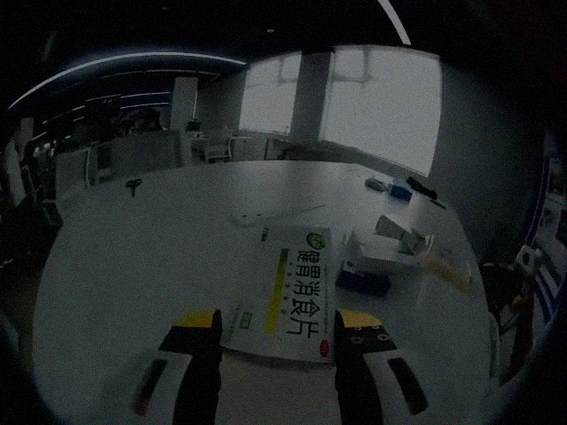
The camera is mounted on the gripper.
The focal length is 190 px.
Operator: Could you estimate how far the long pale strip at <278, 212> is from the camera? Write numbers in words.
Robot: forty-six centimetres
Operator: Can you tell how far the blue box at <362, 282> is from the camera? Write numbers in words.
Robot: twenty-five centimetres
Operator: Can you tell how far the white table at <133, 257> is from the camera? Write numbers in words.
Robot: twenty-four centimetres
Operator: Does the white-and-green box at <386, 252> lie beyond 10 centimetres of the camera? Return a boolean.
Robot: true
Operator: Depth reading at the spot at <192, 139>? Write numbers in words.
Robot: two hundred eighty-seven centimetres
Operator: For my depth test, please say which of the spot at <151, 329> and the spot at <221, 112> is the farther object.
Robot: the spot at <221, 112>
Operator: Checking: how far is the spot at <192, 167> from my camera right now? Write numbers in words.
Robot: seventy-seven centimetres
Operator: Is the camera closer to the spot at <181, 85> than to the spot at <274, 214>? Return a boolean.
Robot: false
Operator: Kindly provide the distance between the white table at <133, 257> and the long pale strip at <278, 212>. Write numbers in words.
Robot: thirty-four centimetres
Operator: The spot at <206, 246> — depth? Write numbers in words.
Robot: thirty centimetres
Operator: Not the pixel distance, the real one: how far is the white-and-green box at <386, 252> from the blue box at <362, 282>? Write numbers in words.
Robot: six centimetres
